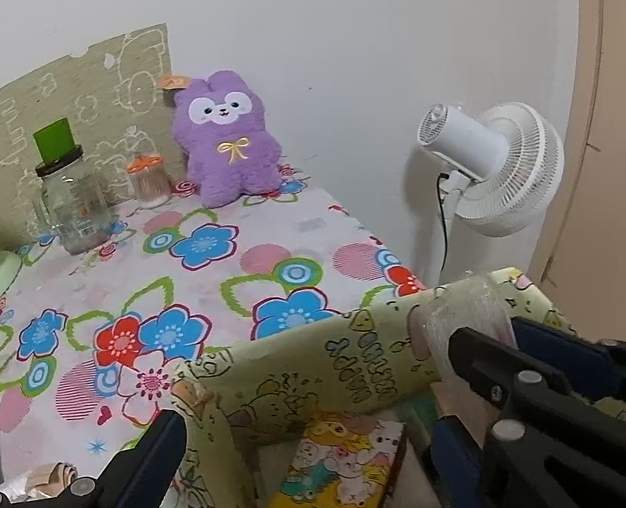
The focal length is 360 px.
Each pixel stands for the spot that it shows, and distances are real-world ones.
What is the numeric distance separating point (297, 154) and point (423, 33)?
37.3 centimetres

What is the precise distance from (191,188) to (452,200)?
474 millimetres

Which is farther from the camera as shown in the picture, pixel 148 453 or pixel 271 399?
pixel 271 399

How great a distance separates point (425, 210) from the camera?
85.7 cm

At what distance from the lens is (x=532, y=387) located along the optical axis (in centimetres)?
7.2

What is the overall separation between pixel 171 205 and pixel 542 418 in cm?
52.0

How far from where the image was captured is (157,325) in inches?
11.76

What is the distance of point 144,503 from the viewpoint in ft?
0.222

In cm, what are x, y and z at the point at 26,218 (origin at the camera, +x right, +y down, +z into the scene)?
(-49.3, -8.9, 47.2)

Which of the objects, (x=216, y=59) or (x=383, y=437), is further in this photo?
(x=216, y=59)

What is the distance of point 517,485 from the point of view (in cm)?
4.6

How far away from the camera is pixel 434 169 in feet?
2.628

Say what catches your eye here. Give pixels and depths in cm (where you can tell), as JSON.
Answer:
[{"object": "yellow-green fabric bin", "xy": [302, 353], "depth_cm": 15.3}, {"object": "glass jar", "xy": [70, 203]}, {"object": "white standing fan", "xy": [493, 163], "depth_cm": 58.4}, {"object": "purple plush", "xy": [227, 141], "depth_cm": 45.8}, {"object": "cartoon-printed pack", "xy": [337, 475], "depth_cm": 13.3}]

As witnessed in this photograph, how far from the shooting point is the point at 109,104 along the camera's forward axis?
1.519 ft

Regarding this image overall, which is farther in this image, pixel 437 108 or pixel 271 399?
pixel 437 108

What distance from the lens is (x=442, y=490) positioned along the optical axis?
147 mm

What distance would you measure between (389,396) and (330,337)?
6.8 cm

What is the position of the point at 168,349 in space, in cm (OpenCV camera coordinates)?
(-12.2, 7.7, 27.4)
